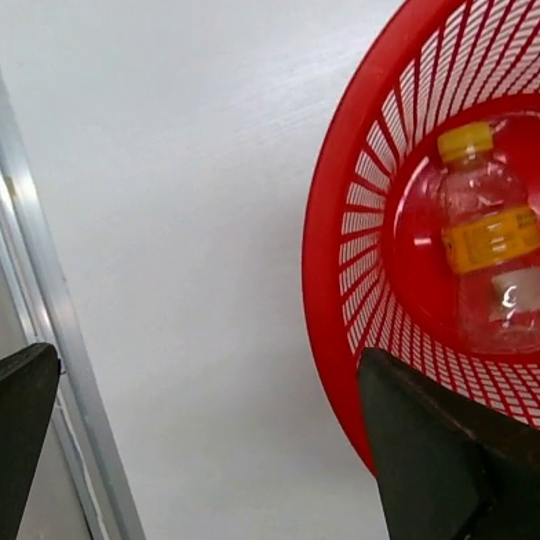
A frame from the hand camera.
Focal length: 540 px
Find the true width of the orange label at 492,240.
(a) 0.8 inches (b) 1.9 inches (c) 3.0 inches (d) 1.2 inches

(d)

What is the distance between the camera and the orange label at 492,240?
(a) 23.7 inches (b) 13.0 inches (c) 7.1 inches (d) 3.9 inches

(b)

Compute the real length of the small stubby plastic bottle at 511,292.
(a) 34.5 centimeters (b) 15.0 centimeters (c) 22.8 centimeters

(b)

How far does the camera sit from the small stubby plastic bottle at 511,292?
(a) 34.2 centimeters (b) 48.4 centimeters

(a)

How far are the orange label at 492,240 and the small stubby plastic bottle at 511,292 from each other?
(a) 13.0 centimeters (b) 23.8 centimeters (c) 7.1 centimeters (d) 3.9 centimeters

(d)

